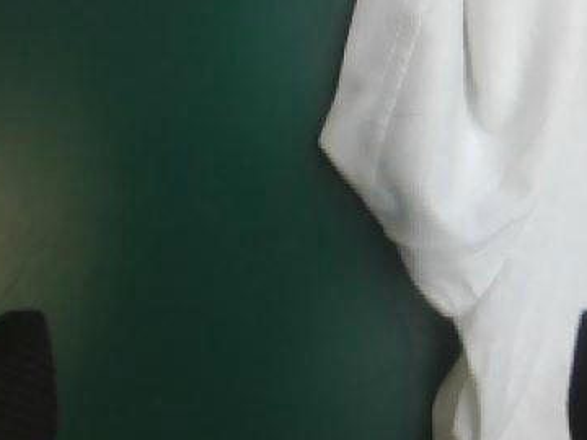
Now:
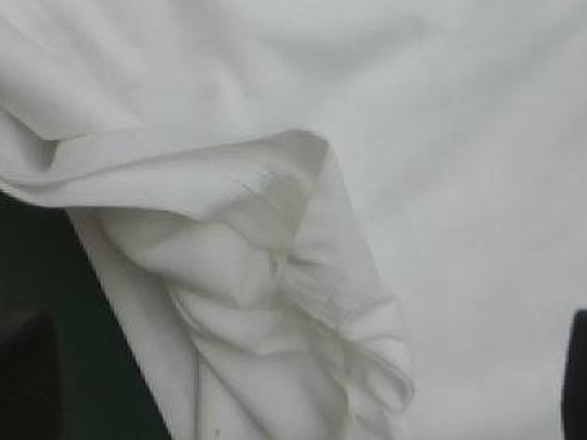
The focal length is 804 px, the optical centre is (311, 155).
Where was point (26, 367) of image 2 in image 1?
on the gripper
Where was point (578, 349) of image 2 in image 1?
on the gripper
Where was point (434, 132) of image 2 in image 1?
out of view
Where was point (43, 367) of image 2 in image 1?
on the gripper
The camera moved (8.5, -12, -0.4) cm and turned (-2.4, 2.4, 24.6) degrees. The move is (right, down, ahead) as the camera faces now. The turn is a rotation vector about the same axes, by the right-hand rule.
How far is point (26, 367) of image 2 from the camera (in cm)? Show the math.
Match in image 1: it moves with the camera, so can't triangulate
Estimated depth ≈ 10.6 cm
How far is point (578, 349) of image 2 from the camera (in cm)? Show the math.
Match in image 1: it moves with the camera, so can't triangulate
Estimated depth ≈ 11.5 cm
